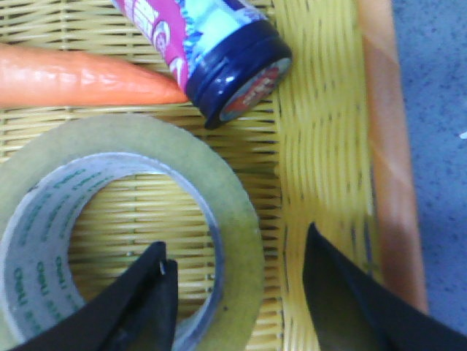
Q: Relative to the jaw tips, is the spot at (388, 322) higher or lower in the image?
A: Lower
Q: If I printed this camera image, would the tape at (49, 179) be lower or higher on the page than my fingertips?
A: Higher
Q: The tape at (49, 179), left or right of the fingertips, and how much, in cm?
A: Left: 7.1 cm
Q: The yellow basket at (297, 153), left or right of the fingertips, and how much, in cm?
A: Right: 2.7 cm
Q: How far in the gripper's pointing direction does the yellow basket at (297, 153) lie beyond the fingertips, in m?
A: Roughly 0.061 m
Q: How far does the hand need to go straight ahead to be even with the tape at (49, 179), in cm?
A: Roughly 2.7 cm
